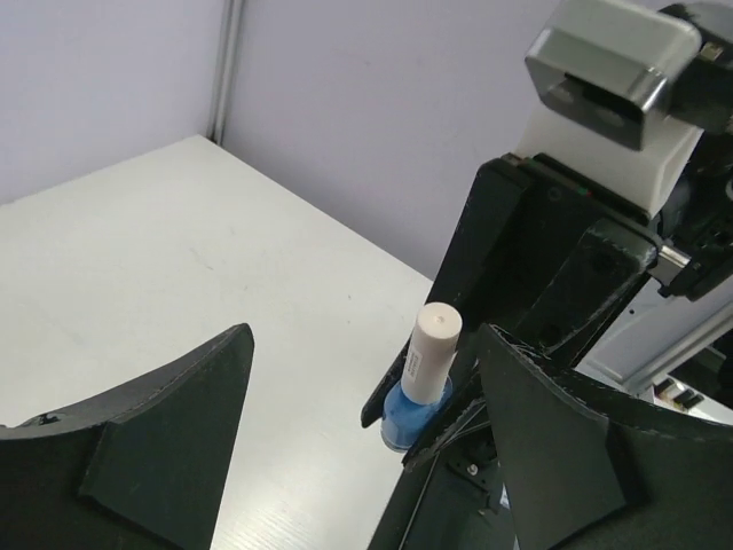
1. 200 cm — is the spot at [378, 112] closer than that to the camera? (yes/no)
Yes.
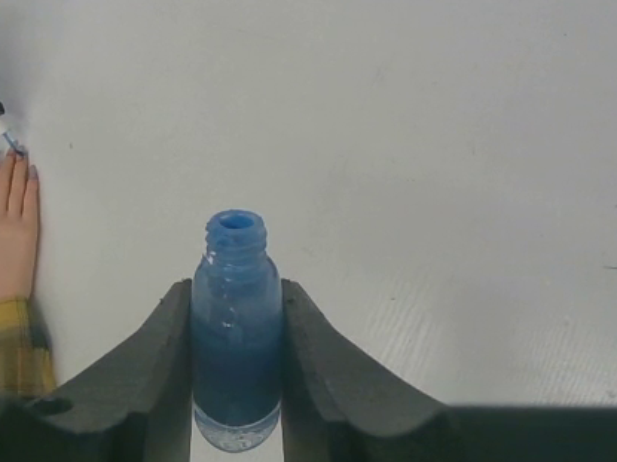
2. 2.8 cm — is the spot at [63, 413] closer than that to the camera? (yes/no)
No.
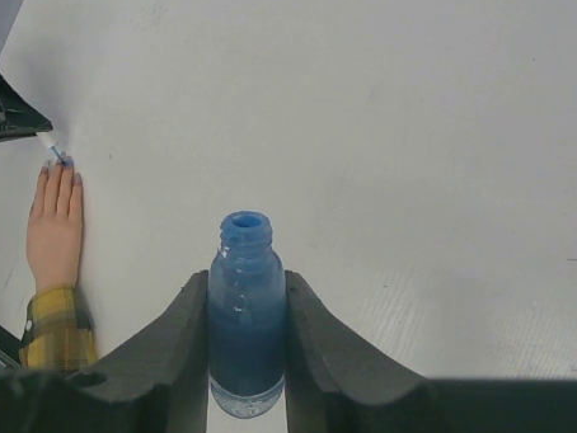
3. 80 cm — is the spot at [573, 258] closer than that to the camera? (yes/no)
Yes.
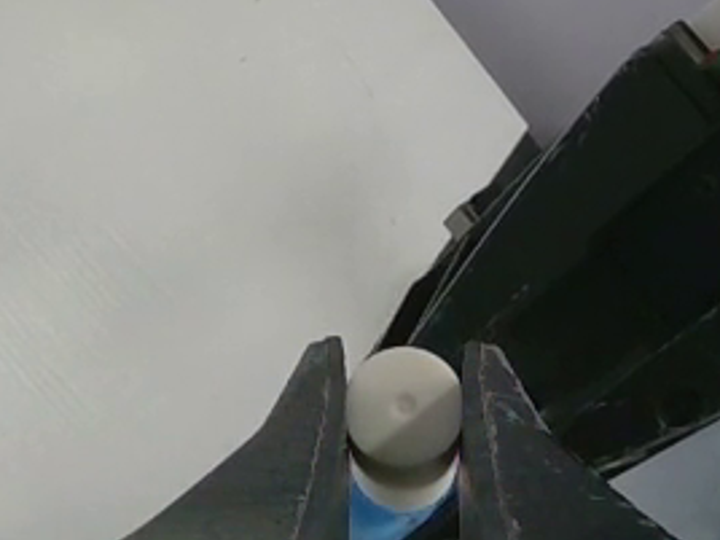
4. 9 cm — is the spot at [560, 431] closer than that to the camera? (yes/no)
No.
